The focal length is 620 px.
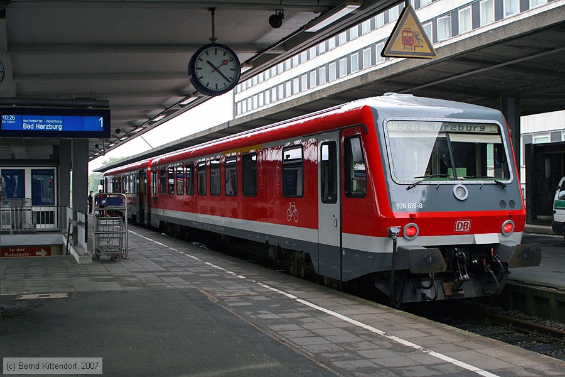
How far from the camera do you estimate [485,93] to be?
21125mm

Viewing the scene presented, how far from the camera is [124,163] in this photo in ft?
169

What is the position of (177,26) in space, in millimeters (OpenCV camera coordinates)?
(-1812, -2802, 10805)

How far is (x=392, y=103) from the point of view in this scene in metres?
9.37

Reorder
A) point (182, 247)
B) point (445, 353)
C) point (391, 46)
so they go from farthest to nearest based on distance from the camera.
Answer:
point (182, 247), point (391, 46), point (445, 353)

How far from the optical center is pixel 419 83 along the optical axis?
18.6m

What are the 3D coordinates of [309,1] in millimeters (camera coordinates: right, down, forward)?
(417, -2851, 9516)

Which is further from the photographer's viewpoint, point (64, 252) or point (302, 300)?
point (64, 252)

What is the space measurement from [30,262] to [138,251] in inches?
127

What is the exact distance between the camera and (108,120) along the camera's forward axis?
1412cm

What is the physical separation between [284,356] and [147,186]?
20.5 m

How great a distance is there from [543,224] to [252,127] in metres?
13.6

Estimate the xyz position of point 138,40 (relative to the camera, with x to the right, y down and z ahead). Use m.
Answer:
(-2.69, -2.76, 11.63)

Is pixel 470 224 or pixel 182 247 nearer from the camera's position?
pixel 470 224

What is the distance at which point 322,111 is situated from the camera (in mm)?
10711

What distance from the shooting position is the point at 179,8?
944 centimetres

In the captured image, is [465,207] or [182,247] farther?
[182,247]

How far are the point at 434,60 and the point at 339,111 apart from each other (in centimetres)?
671

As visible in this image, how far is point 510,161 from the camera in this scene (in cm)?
967

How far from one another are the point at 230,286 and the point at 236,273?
168 centimetres

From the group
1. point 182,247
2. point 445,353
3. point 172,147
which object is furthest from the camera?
point 172,147

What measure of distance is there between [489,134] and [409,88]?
381 inches

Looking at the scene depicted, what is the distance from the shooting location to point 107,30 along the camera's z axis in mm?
10805
